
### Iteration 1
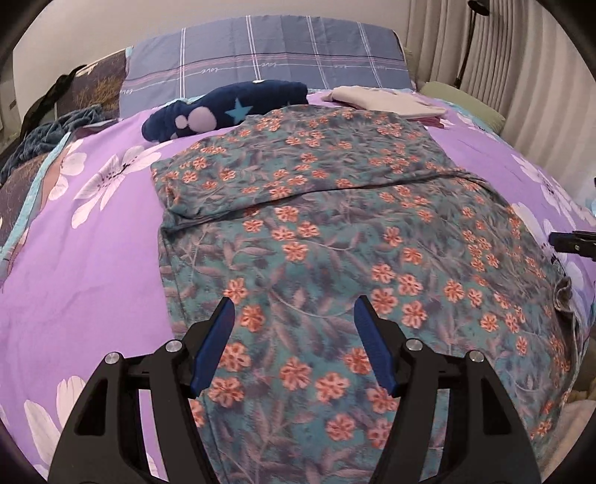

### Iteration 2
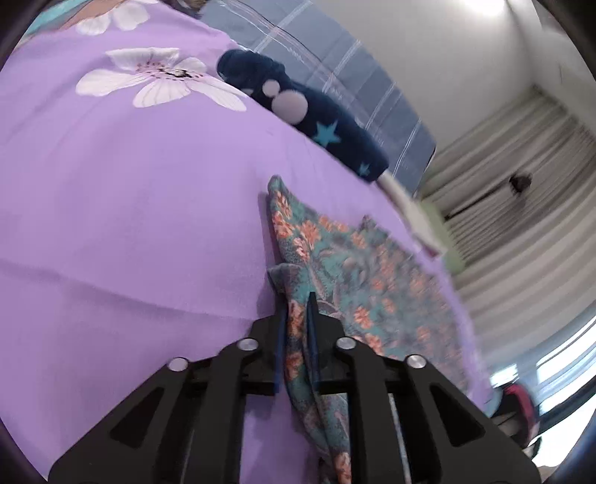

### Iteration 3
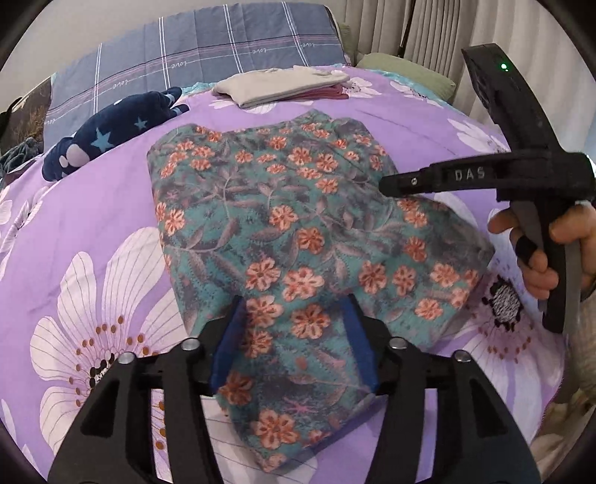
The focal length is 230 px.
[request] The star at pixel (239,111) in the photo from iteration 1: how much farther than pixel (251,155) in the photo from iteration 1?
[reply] 0.120 metres
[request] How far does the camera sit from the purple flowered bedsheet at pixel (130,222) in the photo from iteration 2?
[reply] 0.088 metres
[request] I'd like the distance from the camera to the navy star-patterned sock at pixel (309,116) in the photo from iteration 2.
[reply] 0.340 metres
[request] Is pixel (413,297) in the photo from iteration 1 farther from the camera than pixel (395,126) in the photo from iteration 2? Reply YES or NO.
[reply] NO
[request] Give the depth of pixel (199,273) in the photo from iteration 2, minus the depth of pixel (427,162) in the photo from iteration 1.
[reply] -0.187 metres
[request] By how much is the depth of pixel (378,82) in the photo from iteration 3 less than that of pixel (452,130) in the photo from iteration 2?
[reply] 0.722 metres
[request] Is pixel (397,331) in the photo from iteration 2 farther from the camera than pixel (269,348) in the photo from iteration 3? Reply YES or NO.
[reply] YES
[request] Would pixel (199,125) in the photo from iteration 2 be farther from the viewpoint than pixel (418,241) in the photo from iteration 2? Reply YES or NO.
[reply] NO
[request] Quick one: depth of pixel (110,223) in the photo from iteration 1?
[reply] 0.212 metres
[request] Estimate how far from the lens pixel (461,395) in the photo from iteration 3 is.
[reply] 0.045 metres
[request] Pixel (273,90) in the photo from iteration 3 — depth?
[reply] 0.325 metres
